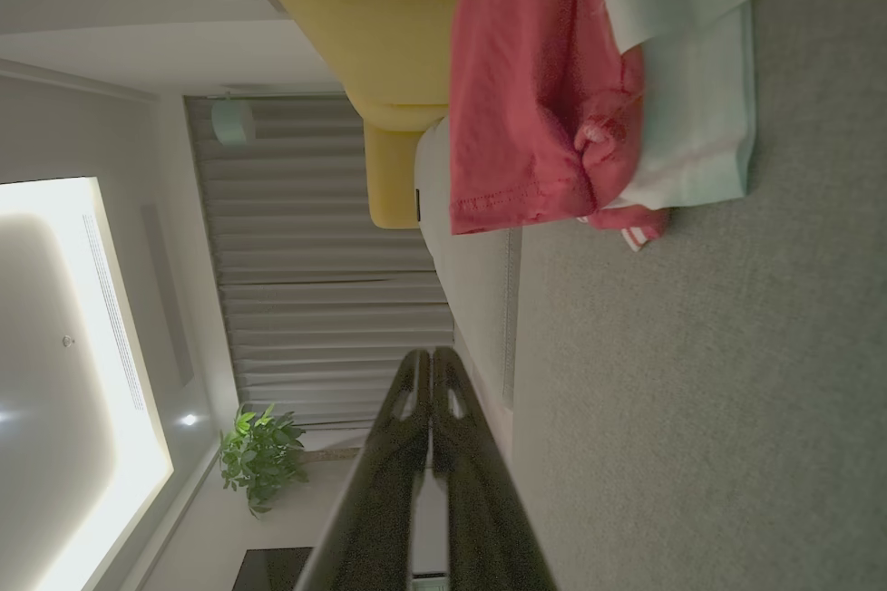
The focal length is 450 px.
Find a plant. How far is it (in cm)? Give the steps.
Position in the image: (263, 448)
Edge pixels: (224, 486), (298, 428)
Size in pixels = √((298 − 224)² + (486 − 428)²) = 94 px
Physical size ≈ 74.0 cm
Distance = focal length × physical size / size in pixels = 450 × 74.0 / 94 = 354.3 cm
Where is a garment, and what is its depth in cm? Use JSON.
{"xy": [545, 81], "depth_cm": 17.4}
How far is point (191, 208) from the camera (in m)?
3.699
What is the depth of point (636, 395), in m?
0.205
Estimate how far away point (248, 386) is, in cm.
431.0
